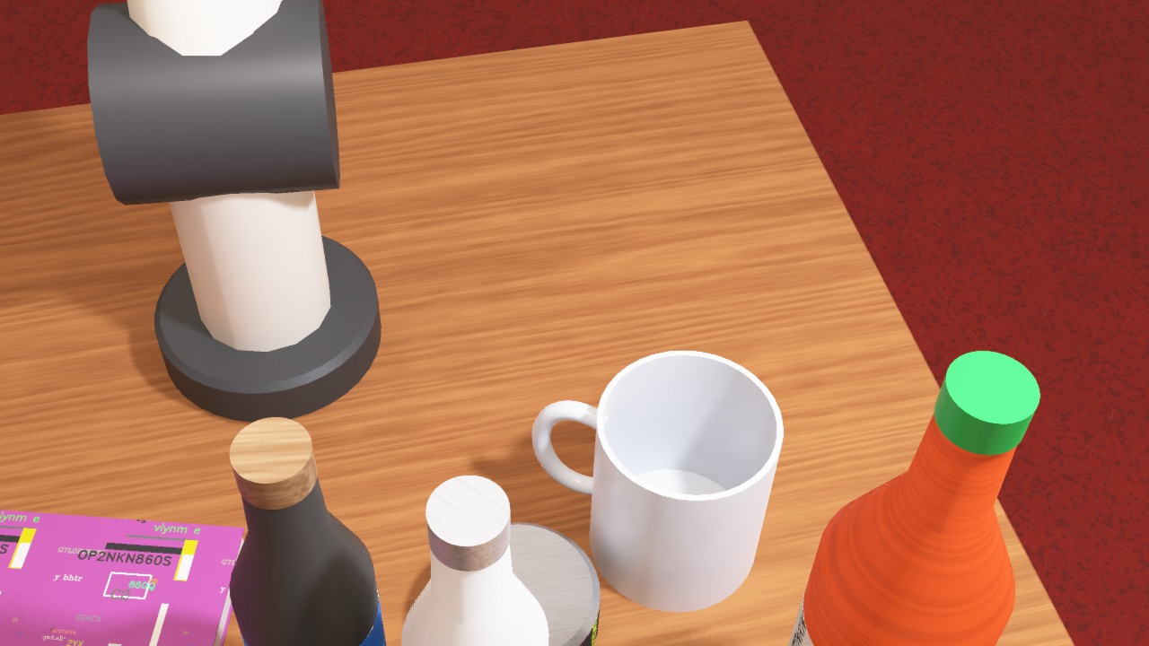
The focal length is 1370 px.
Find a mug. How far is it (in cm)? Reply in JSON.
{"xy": [681, 450], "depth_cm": 76.3}
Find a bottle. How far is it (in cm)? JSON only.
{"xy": [296, 549], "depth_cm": 52.7}
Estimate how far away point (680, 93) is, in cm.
100.2
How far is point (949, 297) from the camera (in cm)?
178.6
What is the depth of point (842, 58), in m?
2.109
